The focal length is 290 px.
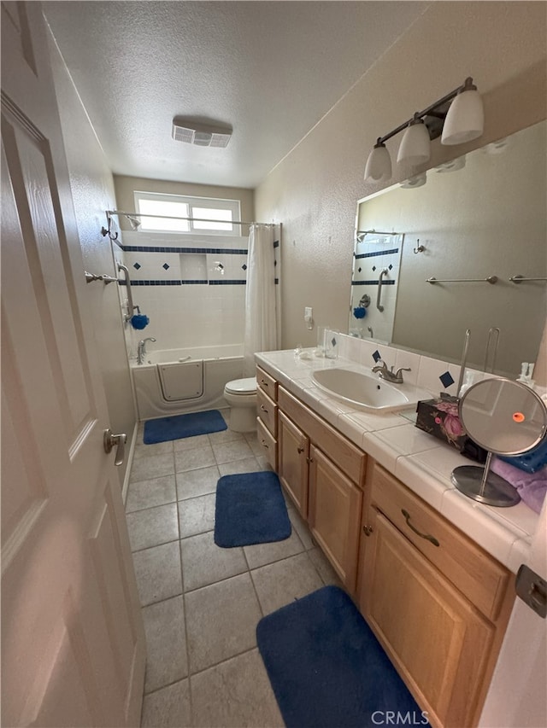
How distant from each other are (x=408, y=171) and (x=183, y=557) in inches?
90.8

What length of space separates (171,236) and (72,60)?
1.95 m

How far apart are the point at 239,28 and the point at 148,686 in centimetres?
272

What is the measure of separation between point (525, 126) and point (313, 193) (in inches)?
56.4

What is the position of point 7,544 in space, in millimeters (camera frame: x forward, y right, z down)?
(384, -354, 240)

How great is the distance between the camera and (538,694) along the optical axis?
48 cm

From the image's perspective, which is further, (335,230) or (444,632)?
(335,230)

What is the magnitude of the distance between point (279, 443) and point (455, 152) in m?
1.73

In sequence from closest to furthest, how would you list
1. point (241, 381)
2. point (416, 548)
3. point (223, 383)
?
point (416, 548)
point (241, 381)
point (223, 383)

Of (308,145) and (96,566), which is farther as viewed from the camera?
(308,145)

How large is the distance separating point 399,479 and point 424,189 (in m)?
1.30

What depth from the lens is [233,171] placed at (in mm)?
2881

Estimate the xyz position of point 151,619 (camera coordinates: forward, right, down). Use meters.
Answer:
(1.27, -0.53, 1.12)

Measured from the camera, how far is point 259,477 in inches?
85.0

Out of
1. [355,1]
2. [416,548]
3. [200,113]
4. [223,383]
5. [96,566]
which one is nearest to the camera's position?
[96,566]

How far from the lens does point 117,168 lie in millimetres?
2865

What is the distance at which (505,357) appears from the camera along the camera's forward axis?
1091 millimetres

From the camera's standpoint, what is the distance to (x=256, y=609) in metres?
1.30

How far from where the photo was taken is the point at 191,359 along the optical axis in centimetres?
339

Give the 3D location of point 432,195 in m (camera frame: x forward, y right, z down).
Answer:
(1.32, 0.73, -0.77)

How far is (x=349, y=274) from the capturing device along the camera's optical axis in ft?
6.29

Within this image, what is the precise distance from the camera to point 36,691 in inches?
16.1

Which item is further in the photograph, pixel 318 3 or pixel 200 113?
pixel 200 113
